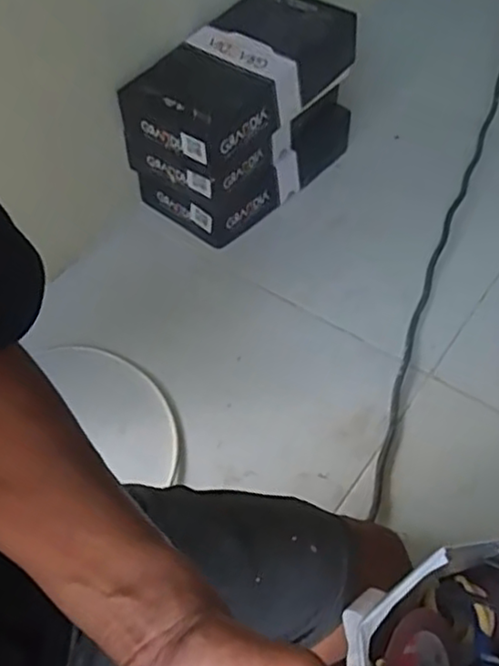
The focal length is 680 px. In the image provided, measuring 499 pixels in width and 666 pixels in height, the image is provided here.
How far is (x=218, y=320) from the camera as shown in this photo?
910 millimetres

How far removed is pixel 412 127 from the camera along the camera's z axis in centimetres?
112.2

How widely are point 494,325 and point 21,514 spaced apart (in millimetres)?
797

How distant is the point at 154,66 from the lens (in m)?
0.91

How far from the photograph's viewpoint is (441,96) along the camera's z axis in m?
1.13

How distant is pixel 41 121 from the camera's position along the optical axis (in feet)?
3.20

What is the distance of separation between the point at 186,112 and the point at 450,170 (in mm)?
459

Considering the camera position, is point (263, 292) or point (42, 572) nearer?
point (42, 572)

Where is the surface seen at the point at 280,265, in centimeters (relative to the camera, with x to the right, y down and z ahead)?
(4.3, -9.3, 96.5)

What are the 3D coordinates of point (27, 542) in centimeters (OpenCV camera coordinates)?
(-11.0, 10.4, 32.6)

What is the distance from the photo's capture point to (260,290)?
3.064ft

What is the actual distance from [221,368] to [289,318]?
12.0cm

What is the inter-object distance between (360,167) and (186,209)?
319 mm

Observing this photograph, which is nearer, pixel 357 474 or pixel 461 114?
pixel 357 474

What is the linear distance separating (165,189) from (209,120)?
17.4 centimetres

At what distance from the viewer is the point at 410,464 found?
77.1cm

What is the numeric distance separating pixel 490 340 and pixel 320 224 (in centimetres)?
29.4

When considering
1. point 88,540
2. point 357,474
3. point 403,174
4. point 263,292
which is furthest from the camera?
point 403,174

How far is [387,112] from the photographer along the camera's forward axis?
1.15 meters

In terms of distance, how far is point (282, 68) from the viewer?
0.87 meters

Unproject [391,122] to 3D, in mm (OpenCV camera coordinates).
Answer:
(229, -341, 1146)

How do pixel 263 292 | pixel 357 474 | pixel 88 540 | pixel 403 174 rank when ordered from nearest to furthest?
pixel 88 540, pixel 357 474, pixel 263 292, pixel 403 174
